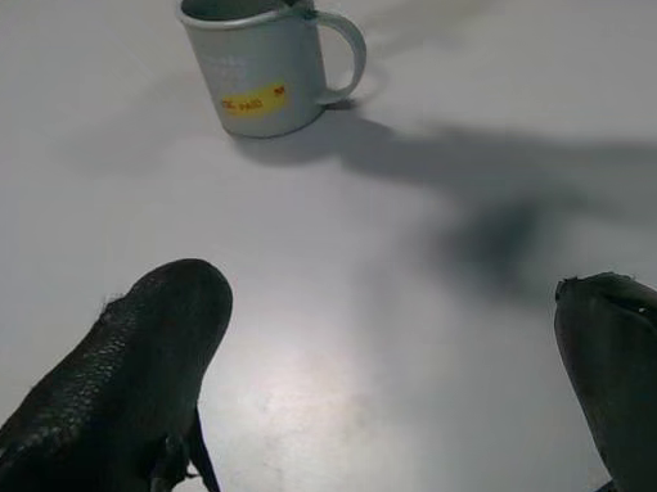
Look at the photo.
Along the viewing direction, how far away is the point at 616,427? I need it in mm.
~80 millimeters.

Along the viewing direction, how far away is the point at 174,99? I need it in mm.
~358 millimeters.

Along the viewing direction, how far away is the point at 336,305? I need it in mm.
~243 millimeters.

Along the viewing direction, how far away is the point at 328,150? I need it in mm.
~309 millimeters.

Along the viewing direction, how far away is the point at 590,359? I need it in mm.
~87 millimeters.

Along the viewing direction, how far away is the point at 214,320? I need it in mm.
~95 millimeters.

